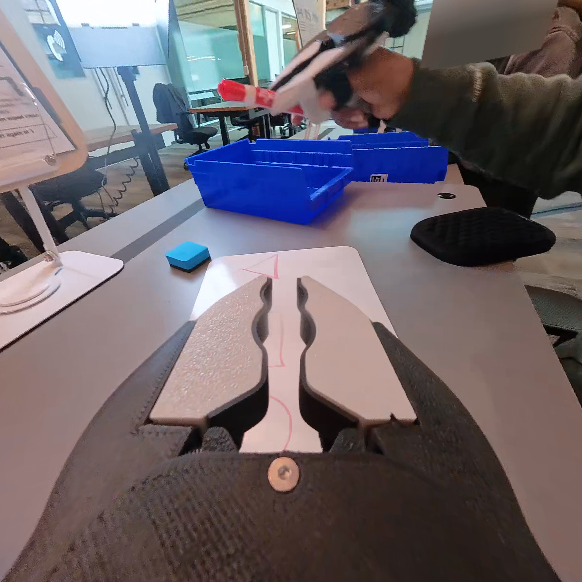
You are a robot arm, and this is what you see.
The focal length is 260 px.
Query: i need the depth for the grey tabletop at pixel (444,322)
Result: approx. 28.3cm
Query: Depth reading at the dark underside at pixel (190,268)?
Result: approx. 39.1cm
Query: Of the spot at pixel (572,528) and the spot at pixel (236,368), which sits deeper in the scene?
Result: the spot at pixel (572,528)
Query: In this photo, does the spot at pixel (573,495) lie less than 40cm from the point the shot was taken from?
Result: yep
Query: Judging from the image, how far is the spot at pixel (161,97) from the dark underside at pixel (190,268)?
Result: approx. 420.3cm
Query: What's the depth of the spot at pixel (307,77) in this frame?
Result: approx. 28.4cm
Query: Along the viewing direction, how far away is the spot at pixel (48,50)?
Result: approx. 353.3cm
